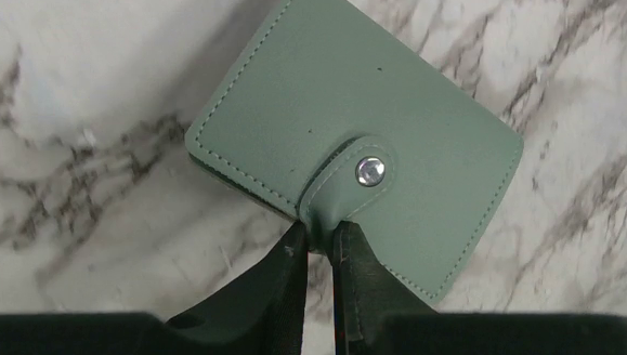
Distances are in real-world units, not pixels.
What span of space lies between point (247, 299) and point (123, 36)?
0.11 meters

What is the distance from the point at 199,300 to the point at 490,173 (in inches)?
4.75

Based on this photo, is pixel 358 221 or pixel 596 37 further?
pixel 596 37

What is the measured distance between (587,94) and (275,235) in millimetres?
216

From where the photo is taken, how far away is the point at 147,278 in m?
0.18

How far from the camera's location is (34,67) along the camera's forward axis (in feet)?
0.47

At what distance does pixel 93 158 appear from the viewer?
0.16m

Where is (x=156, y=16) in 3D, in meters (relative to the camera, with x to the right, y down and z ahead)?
(-0.051, -0.053, 0.157)

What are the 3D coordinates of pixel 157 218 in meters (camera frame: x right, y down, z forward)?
(-0.055, 0.015, 0.172)

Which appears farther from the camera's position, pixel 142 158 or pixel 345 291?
pixel 142 158

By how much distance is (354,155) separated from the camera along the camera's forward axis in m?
0.15

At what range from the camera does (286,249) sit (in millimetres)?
115

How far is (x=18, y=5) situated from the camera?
140mm

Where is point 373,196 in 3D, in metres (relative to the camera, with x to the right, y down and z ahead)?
(0.019, 0.006, 0.150)

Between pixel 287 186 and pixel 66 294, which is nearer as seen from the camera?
pixel 287 186

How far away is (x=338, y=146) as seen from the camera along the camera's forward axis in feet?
0.48

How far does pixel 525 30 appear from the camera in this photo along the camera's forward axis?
240 mm

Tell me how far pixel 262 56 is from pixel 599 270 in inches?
12.37

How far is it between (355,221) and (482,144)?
5.5cm

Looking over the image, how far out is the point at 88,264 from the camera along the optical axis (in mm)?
165

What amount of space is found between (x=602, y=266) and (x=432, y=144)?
259 millimetres

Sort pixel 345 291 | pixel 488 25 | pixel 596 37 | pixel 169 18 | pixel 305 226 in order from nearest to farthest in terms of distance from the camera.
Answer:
1. pixel 345 291
2. pixel 305 226
3. pixel 169 18
4. pixel 488 25
5. pixel 596 37

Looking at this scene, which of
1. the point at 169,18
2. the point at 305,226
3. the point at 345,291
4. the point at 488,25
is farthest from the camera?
the point at 488,25
